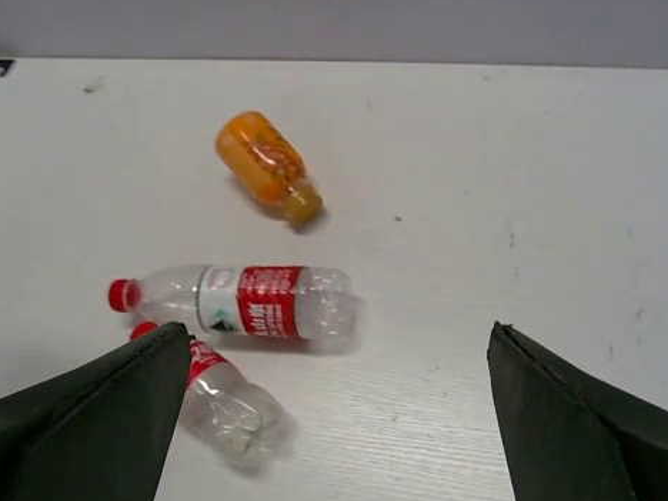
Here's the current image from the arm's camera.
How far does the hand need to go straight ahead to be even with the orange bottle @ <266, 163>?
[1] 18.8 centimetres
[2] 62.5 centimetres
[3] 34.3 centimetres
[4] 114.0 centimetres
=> 3
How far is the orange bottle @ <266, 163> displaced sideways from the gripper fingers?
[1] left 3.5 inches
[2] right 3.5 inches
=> 1
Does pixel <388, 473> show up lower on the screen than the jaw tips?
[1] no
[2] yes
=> 2
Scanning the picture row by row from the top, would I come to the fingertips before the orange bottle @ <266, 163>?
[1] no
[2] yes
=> 1
